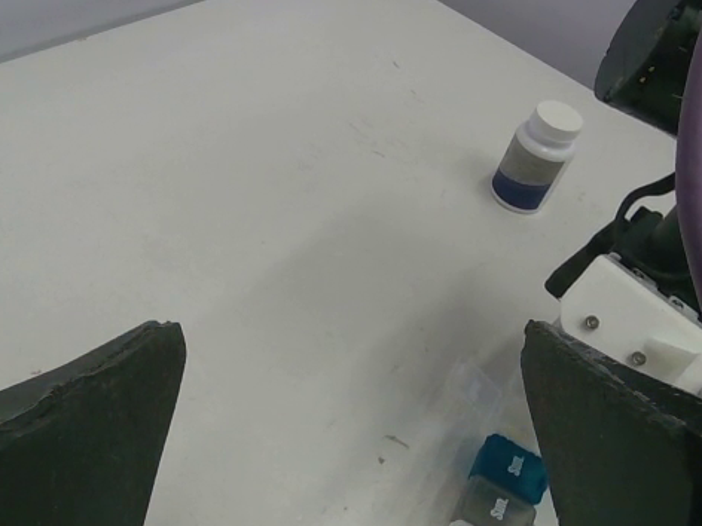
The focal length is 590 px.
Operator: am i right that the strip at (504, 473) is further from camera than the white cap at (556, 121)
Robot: No
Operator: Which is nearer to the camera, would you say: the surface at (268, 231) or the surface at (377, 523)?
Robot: The surface at (377, 523)
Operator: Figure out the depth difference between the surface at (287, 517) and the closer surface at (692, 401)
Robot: 21.8 cm
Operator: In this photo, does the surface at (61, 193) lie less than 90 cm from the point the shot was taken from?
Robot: Yes
